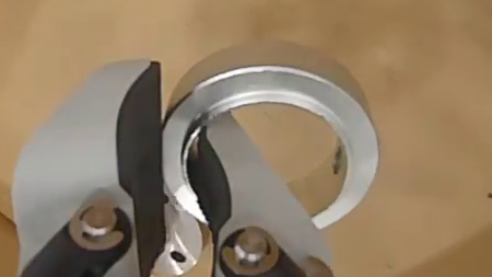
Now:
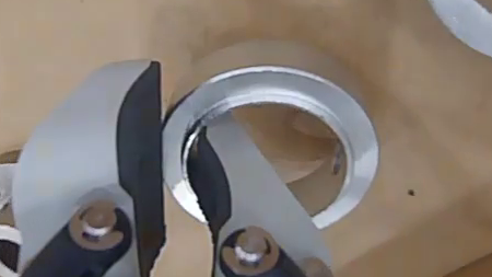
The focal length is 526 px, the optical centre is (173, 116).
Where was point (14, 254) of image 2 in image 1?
hidden
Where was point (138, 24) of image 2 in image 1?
[242, 42]
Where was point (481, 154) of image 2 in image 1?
out of view
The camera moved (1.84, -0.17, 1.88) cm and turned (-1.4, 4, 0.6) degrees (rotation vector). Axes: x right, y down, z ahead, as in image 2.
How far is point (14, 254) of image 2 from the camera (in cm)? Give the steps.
Match in image 1: hidden, so can't triangulate
Depth ≈ 18.4 cm
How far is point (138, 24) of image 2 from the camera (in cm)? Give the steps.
Match in image 1: (242, 42)
Lens distortion: small
Corrected for the turn = (242, 42) rotated by (1.4, -4, -0.6) degrees = (204, 29)
Parallax in x = 204 − 138 = 66 px
Pixels from centre = 204 − 173 = 31 px
Depth = (focal length × move right − pixels from centre × move ahead) / parallax = (526 × 1.84 − 31 × 1.88) / 66 = (967.84 − 58.28) / 66 = 909.56 / 66 = 13.8 cm
